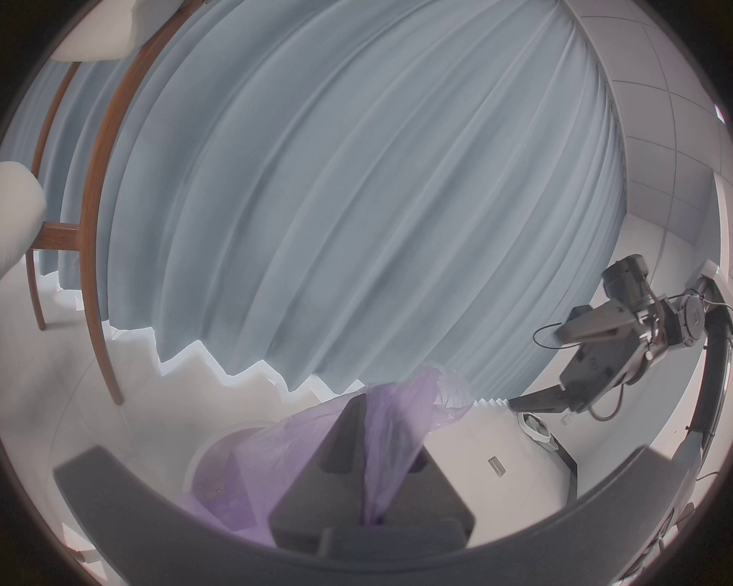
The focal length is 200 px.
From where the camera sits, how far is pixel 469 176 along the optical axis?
463 mm

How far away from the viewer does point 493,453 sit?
77.3cm

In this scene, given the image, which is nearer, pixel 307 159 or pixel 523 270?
pixel 307 159

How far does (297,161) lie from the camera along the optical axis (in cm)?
32.9

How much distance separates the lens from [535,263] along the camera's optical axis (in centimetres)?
70.1

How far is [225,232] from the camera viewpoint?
361mm

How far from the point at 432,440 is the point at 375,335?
0.59m

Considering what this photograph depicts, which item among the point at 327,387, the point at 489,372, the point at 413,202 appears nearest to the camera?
the point at 413,202

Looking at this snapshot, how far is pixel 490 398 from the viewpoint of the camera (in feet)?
4.07

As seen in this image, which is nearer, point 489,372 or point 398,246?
point 398,246

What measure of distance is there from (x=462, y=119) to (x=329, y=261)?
0.48 m

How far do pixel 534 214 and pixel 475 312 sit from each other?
1.513 feet

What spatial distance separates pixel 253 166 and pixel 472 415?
1.52 m

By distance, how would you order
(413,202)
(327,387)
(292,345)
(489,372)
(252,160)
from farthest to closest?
(489,372) → (327,387) → (292,345) → (413,202) → (252,160)

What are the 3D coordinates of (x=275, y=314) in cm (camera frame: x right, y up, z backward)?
(-23.4, -5.6, -48.4)

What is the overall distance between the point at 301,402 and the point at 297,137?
71.2 centimetres

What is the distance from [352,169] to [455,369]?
0.92m

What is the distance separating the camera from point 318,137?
31.5 centimetres

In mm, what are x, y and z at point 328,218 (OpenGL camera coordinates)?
(-85, 171, -430)

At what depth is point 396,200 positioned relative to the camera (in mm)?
418

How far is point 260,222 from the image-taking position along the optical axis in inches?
14.21

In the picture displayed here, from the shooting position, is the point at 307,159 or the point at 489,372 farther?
the point at 489,372

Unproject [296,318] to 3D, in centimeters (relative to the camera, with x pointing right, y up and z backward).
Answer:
(-18.3, -6.8, -50.8)
